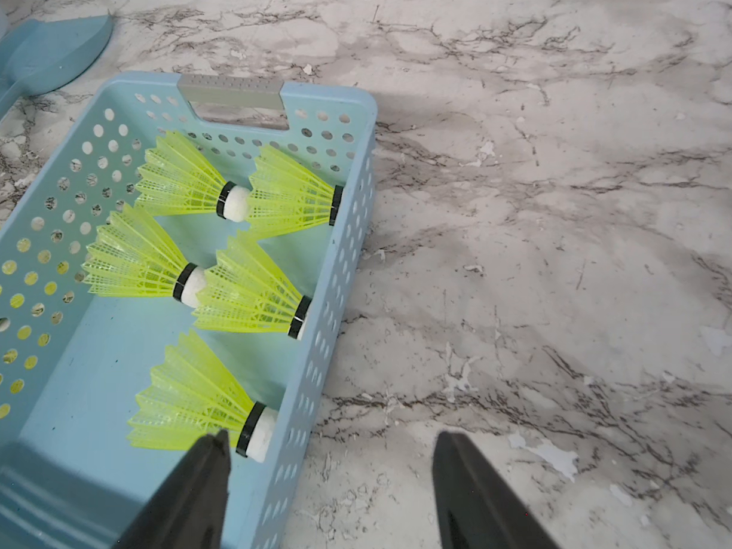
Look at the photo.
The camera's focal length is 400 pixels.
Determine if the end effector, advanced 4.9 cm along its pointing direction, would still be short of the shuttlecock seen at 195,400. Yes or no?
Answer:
Yes.
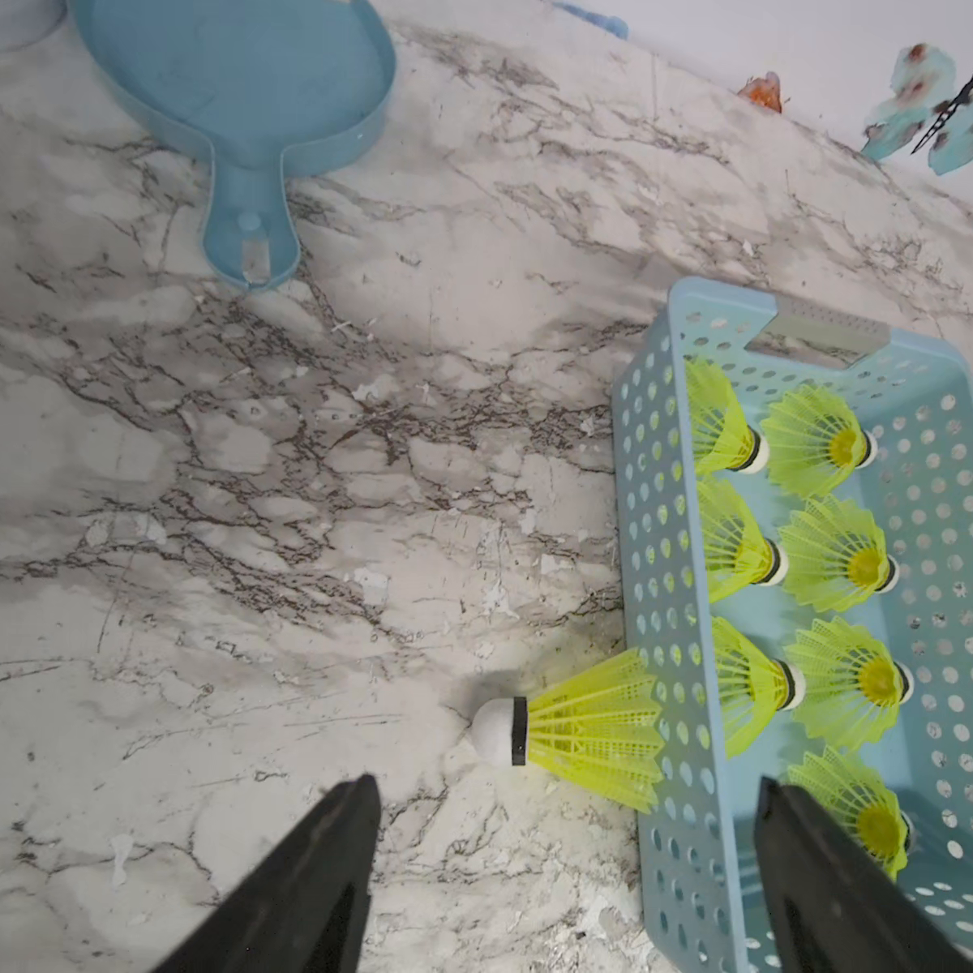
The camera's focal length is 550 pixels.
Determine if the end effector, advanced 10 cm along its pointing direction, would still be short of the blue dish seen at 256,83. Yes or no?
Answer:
Yes.
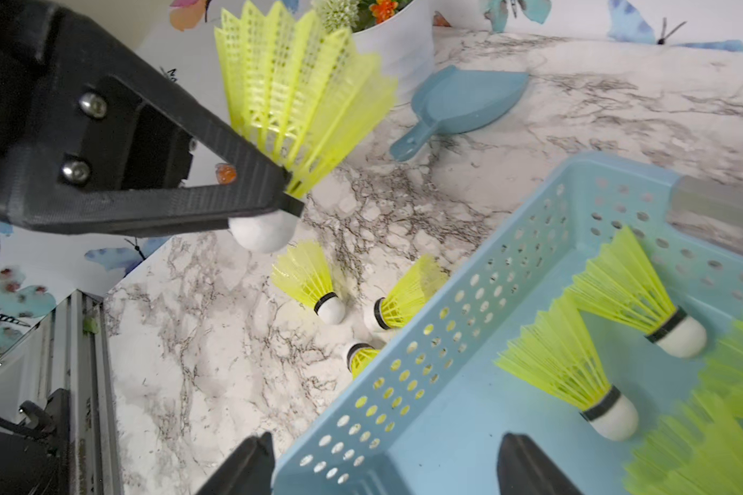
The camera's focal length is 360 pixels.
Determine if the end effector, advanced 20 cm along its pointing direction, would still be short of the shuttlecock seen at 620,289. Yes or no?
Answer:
No.
